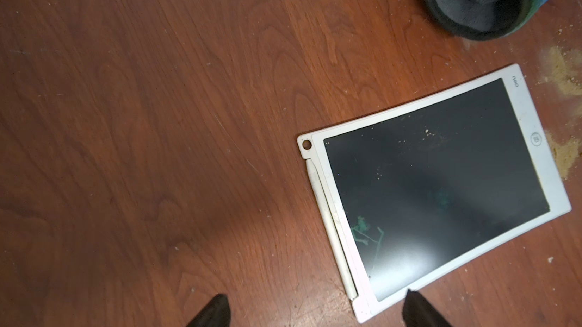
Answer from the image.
From the jaws, how far left or right is the white drawing tablet, in cm? Use a full sentence.
Answer:
The arm's lateral step to align the jaws with the white drawing tablet is 11.0 cm right.
How much further along its pointing direction must the tool tip go to reach the level of the white drawing tablet, in cm? Use a full sentence.
Answer:
The fingertips would draw level with the white drawing tablet after a forward move of 12.8 cm.
